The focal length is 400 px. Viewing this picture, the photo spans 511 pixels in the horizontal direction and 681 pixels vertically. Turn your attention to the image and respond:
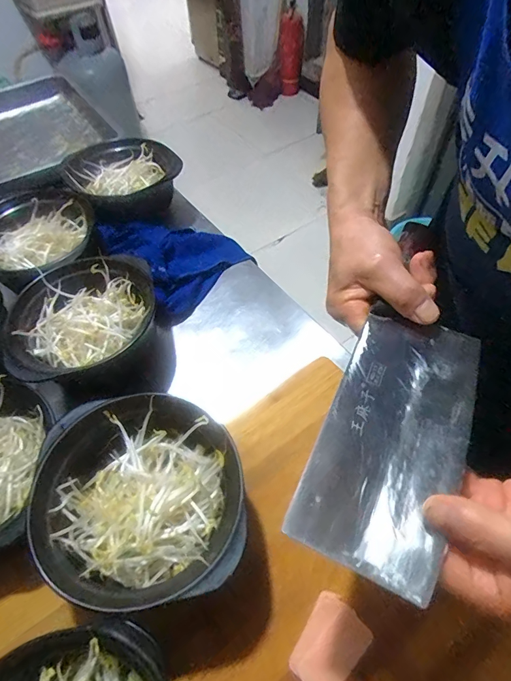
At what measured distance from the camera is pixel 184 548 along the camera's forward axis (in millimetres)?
334

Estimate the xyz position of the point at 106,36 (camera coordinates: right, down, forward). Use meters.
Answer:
(-0.634, -1.292, 1.710)

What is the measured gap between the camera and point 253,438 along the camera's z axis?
1.441ft

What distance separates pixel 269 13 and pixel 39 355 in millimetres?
2447

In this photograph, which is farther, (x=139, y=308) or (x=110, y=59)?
(x=110, y=59)

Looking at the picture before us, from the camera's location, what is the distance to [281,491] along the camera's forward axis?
40.7cm

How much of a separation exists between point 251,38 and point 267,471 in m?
2.51

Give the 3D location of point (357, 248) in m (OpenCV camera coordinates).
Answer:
(0.087, -0.078, 0.341)

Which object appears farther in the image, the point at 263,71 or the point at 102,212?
the point at 263,71

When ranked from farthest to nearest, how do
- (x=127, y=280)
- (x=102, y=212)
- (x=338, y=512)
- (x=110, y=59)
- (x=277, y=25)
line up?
(x=277, y=25)
(x=110, y=59)
(x=102, y=212)
(x=127, y=280)
(x=338, y=512)

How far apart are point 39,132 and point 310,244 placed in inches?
45.88

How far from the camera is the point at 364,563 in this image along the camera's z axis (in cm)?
23.8

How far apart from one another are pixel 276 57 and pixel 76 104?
174.7cm

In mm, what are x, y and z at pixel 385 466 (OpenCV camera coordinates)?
(87, 85, 270)

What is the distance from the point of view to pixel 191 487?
34.7 centimetres

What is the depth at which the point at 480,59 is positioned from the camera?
241 mm

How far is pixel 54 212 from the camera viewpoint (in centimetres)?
58.9

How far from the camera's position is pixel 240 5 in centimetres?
207.4

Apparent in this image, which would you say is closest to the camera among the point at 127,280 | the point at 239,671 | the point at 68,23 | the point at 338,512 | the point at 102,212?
the point at 338,512

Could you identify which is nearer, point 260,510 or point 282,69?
point 260,510

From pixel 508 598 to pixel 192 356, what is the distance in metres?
0.41

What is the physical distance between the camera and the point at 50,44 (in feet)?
4.78
